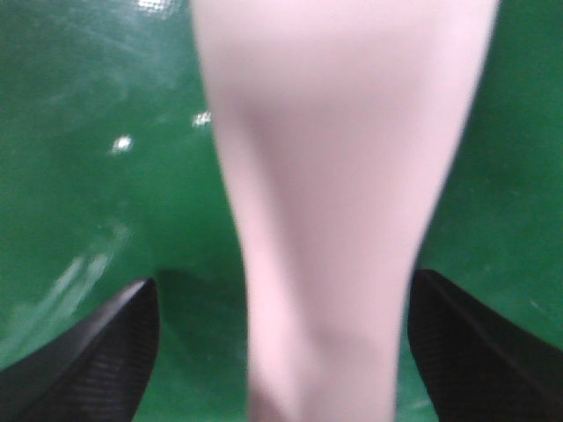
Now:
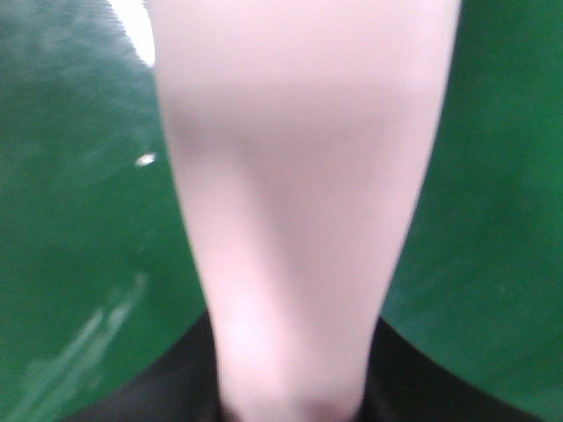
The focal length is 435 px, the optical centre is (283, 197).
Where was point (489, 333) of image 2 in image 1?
hidden
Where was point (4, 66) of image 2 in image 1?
out of view
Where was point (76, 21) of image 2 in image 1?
out of view
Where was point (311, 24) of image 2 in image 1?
out of view
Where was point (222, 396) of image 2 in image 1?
on the gripper
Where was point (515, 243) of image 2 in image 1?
[559, 254]
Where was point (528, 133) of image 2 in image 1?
out of view
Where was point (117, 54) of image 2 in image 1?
out of view
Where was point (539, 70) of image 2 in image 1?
out of view
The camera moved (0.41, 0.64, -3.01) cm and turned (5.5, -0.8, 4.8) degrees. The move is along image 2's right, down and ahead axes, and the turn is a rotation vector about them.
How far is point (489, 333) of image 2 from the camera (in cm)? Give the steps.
Same point in image 1: hidden, so can't triangulate
Depth by eye ≈ 18.4 cm
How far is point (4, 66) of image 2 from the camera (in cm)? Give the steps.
Same point in image 1: out of view, so can't triangulate
Depth by eye ≈ 14.3 cm
